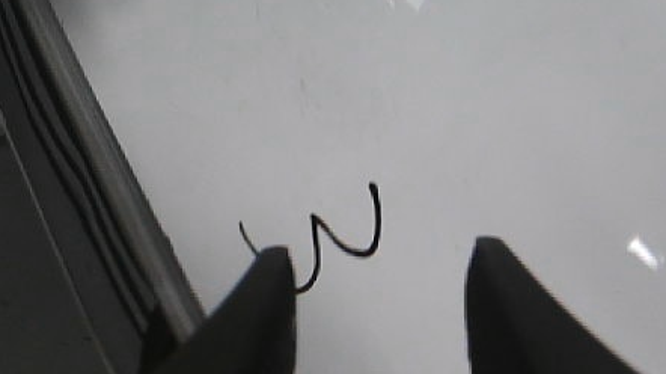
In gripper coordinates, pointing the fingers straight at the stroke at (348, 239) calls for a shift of 1.7cm left and 11.7cm down.
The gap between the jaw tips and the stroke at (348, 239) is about 23.8cm.
